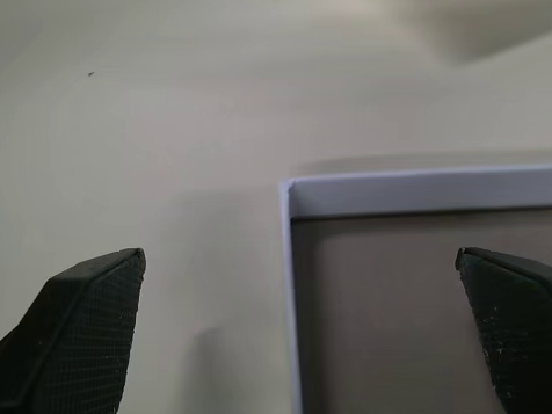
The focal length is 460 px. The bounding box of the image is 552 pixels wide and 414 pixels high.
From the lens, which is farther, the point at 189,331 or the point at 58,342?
the point at 189,331

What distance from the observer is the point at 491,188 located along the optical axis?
0.412 feet

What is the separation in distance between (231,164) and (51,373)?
0.097 m

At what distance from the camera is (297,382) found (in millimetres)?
107

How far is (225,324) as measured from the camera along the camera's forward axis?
0.399 ft

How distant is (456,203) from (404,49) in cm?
6.7

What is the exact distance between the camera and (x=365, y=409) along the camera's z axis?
0.108 m

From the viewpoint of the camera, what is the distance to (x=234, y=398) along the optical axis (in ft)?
0.371

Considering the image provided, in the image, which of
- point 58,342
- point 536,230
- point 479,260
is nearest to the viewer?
point 58,342

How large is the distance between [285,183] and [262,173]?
0.91 inches

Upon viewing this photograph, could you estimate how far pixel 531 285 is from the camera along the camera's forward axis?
0.247 feet

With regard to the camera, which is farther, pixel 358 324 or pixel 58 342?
pixel 358 324

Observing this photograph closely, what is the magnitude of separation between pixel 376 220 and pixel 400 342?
36mm

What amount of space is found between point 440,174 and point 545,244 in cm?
4.0

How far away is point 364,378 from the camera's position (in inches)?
4.42

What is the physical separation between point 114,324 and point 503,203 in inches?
4.30

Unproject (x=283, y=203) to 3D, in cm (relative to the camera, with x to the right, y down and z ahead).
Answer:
(0.2, -0.1, 12.3)

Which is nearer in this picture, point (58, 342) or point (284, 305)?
point (58, 342)

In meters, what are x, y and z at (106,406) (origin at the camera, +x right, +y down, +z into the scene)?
(-0.028, 0.033, 0.073)

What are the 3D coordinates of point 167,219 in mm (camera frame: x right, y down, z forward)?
(-33, 4, 137)

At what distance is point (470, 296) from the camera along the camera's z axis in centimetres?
9.7

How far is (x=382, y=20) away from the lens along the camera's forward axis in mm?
173

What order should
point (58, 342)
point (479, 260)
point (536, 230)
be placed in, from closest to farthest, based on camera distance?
point (58, 342)
point (479, 260)
point (536, 230)
